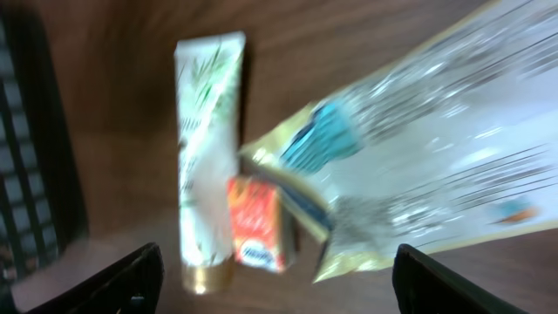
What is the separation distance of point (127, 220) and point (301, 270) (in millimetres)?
237

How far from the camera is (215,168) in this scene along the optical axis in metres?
0.230

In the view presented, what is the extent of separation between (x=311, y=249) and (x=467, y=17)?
0.634 ft

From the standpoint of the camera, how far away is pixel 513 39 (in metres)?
0.149

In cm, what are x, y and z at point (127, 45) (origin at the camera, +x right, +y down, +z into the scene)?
(-15.5, -11.5, 29.3)

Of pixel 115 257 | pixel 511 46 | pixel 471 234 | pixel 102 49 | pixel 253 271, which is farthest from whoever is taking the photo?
pixel 115 257

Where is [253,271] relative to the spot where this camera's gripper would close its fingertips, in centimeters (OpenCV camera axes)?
(-2.2, 7.8, 18.0)

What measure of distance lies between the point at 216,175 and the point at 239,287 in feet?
0.431

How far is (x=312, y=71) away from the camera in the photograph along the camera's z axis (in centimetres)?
20.7

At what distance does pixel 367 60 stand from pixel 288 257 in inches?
6.40

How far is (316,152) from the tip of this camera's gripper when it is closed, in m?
0.102

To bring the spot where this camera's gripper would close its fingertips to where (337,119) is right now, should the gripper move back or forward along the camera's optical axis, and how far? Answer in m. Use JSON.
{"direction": "forward", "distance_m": 0.077}

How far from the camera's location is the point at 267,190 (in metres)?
0.212

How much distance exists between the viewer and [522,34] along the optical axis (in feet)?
0.486

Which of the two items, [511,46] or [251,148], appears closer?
[511,46]

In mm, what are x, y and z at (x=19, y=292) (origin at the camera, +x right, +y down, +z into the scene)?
(-551, 293, 603)

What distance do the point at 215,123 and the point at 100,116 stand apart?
208 mm

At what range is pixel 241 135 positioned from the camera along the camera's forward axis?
24.8cm

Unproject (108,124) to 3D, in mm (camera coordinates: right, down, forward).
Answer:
(-201, -38, 336)

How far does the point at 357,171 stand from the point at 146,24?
0.244 meters

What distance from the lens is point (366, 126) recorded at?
166 millimetres

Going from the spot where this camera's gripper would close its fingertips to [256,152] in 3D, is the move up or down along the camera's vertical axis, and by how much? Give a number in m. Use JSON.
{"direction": "up", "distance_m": 0.038}

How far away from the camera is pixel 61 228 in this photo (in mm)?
387

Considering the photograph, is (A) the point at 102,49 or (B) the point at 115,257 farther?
(B) the point at 115,257

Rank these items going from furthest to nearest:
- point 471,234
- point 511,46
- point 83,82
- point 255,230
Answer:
point 83,82, point 255,230, point 471,234, point 511,46

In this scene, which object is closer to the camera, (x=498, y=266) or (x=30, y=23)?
(x=498, y=266)

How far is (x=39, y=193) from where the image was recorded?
0.356 metres
